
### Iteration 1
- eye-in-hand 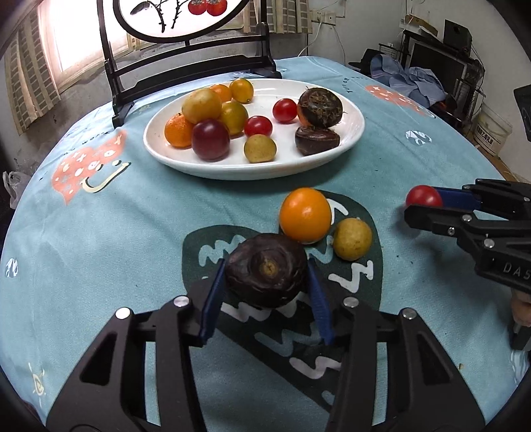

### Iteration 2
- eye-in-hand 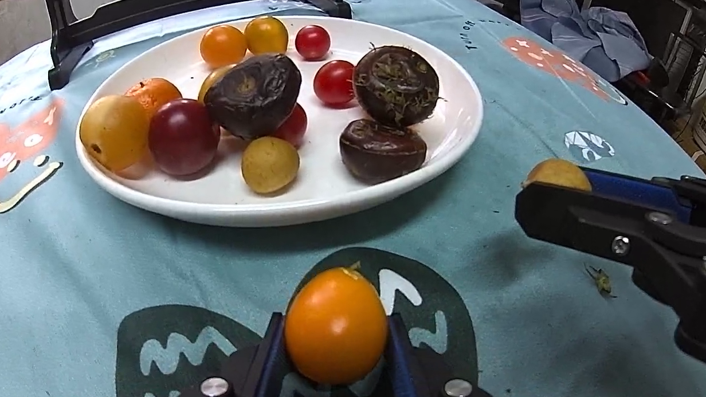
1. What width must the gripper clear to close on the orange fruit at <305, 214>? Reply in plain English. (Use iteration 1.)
The true width of the orange fruit at <305, 214> is 3.3 centimetres.
